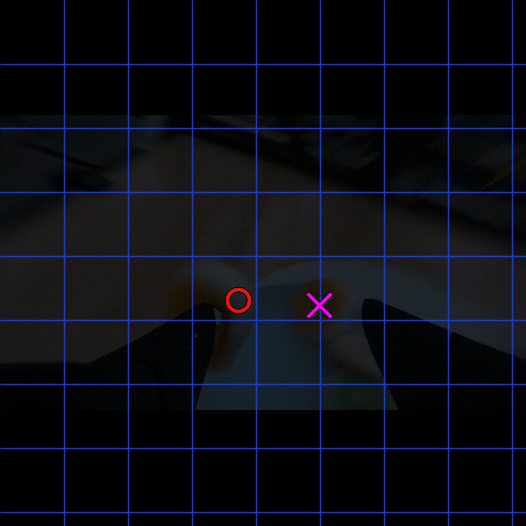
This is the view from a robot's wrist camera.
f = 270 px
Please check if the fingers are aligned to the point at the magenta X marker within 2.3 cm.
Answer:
No
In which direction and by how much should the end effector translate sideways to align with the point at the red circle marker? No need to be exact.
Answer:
Looks like 2 cm left.
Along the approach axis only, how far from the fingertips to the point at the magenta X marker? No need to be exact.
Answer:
I'd say 8 cm.
